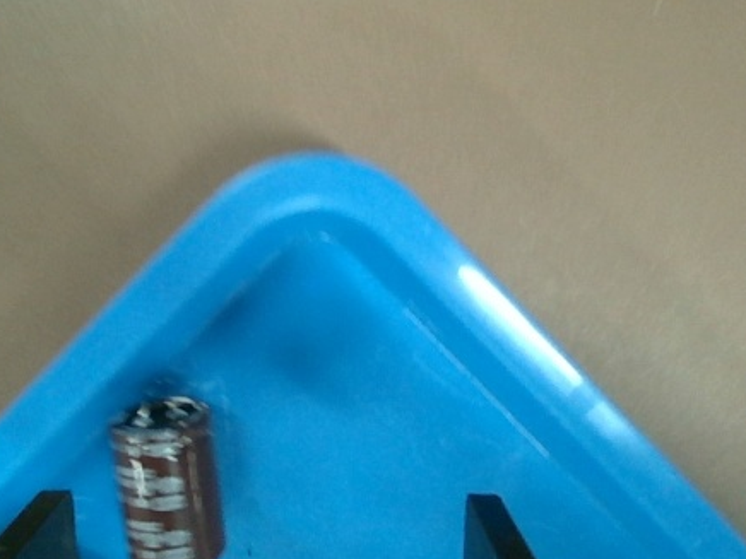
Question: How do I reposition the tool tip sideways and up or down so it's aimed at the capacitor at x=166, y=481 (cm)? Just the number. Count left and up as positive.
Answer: (2.8, 0.8)

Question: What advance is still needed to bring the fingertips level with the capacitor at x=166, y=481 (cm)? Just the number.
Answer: 1.2

